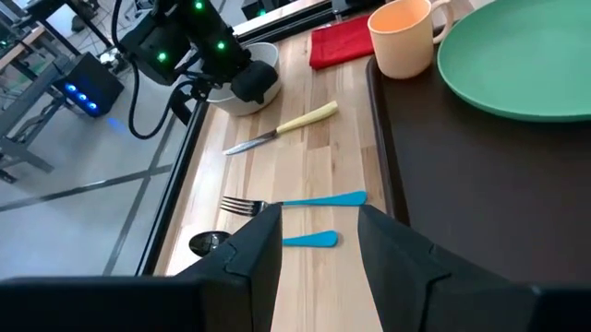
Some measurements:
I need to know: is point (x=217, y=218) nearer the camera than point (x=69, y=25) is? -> yes
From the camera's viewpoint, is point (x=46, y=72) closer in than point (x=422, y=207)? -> no
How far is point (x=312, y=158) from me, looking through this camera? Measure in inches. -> 17.5 inches
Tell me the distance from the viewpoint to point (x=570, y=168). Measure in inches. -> 11.5 inches
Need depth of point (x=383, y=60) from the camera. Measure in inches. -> 17.5 inches
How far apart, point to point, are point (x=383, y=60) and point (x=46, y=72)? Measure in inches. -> 149.5 inches
